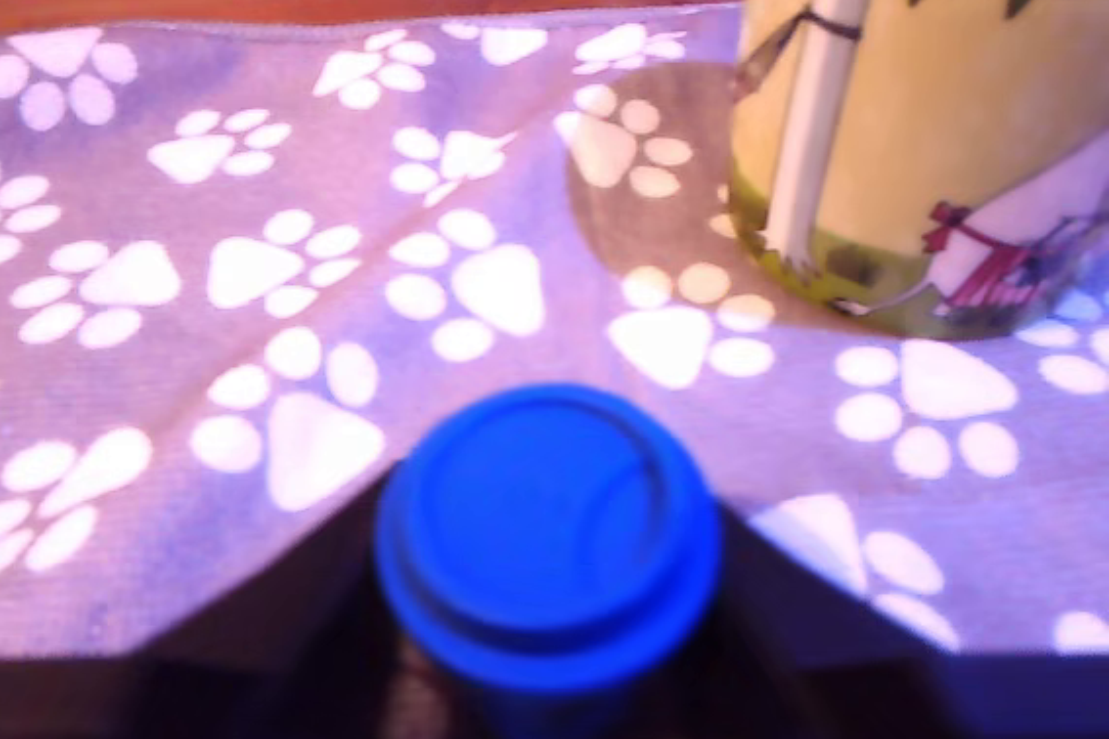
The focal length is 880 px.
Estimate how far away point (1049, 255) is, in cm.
14.6
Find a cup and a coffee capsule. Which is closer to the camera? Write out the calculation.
Cup: at (935, 65), depth: about 12.5 cm
Coffee capsule: at (546, 544), depth: about 9.0 cm
Comparison: 9.0 < 12.5
Answer: coffee capsule
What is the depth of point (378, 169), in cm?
20.1
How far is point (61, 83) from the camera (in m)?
0.21
